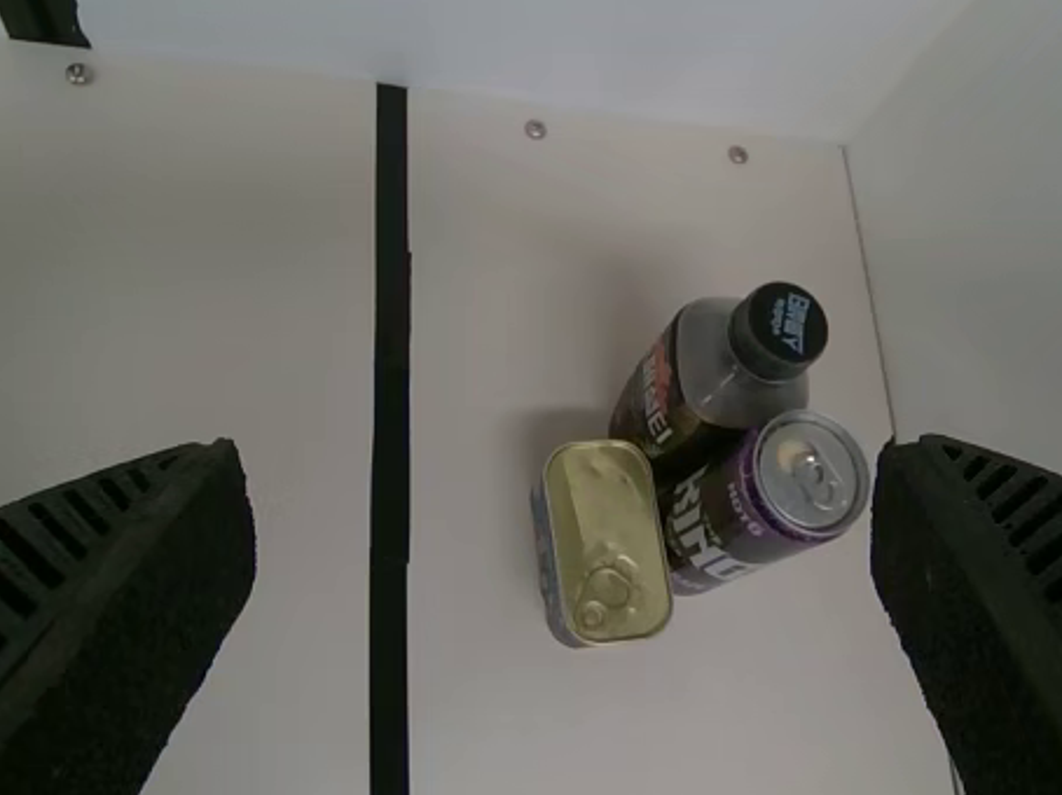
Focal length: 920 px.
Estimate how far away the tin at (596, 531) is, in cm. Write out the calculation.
True span ≈ 9.8 cm
Edge pixels: (584, 443), (613, 642)
Span in pixels = √((613 - 584)² + (642 - 443)²) = 201 px
Depth = focal length · true span / span in pixels = 920 · 9.8 / 201 = 44.9 cm
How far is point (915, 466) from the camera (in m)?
0.104
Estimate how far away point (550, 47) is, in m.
0.541
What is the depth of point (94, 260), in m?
0.470
